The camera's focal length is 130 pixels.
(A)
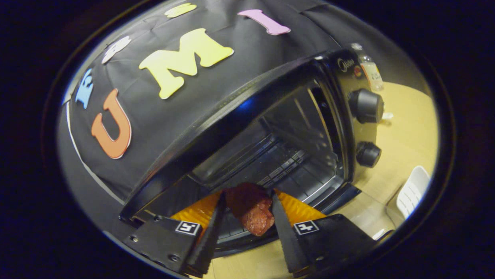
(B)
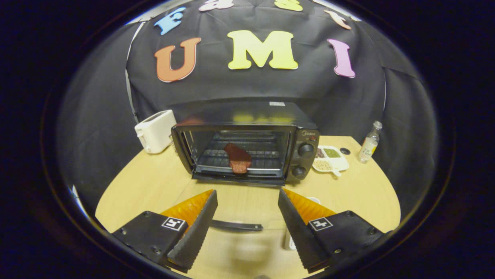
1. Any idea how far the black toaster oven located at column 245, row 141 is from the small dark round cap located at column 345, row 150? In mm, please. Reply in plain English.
roughly 436mm
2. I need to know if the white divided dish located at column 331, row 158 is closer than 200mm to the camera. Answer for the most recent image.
no
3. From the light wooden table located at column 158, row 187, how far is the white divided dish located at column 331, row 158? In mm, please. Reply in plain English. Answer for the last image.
Best guess: 613mm.
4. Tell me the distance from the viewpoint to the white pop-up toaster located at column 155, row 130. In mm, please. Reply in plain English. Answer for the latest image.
I'd say 440mm.
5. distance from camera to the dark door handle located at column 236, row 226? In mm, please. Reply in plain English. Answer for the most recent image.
It's about 200mm away.
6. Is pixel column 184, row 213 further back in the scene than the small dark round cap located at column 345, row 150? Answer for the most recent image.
no
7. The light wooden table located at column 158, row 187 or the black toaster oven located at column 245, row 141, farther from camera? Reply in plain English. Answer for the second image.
It's the black toaster oven.
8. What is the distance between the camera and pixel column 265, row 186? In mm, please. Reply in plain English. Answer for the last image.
Approximately 341mm.
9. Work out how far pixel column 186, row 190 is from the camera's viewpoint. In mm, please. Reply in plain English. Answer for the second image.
Estimated at 320mm.
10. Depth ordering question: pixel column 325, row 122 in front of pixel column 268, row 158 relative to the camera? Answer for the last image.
no
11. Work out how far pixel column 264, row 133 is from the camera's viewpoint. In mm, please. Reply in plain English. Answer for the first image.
About 310mm.
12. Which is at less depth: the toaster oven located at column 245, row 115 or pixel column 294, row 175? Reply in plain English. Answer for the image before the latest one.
I'd say the toaster oven located at column 245, row 115.
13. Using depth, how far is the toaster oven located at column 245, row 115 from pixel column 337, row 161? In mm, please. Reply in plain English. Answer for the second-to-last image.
I get 126mm.
